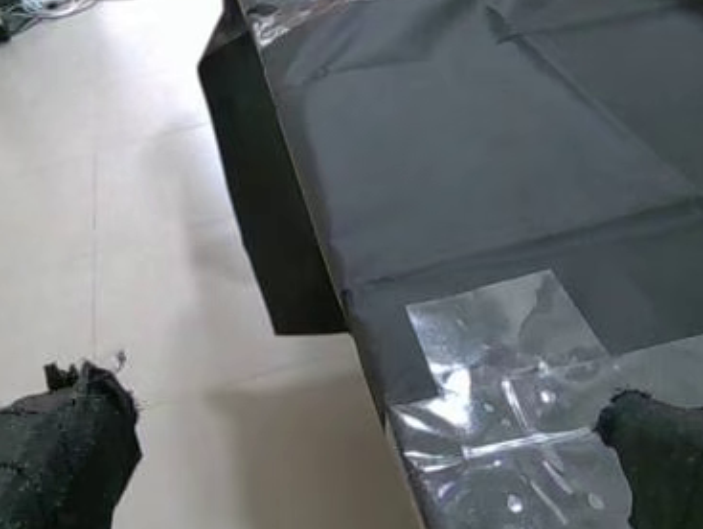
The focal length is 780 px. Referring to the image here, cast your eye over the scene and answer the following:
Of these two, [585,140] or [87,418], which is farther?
[585,140]

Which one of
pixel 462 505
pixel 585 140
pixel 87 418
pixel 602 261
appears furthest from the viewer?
pixel 585 140

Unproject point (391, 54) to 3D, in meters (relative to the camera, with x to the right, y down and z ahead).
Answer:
(0.024, -0.128, 0.488)

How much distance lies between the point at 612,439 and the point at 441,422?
0.144m

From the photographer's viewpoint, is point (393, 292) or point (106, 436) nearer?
point (106, 436)

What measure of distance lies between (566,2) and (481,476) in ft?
1.273

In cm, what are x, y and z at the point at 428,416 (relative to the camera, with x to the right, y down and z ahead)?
(2.4, 4.9, 24.9)

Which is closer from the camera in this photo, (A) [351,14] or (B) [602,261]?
(B) [602,261]

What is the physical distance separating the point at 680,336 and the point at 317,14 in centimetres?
40.4

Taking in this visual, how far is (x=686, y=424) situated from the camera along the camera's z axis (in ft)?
0.292

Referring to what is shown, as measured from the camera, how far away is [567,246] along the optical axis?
30.0cm

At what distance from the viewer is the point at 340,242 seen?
13.22 inches

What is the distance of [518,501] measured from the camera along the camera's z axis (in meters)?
0.216

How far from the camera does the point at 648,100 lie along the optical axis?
392 mm

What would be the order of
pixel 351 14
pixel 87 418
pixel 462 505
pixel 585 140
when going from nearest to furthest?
pixel 87 418, pixel 462 505, pixel 585 140, pixel 351 14

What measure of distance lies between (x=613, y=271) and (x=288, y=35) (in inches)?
13.34

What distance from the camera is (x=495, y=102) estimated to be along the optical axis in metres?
0.415

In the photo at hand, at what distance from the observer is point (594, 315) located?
0.265 m

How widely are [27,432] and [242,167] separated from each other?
0.847 m

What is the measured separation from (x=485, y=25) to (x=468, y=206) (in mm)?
217

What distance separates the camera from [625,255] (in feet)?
0.952

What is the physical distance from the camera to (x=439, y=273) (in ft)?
0.987

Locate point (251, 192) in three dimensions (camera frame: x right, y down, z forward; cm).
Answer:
(-11.9, -8.4, 93.1)
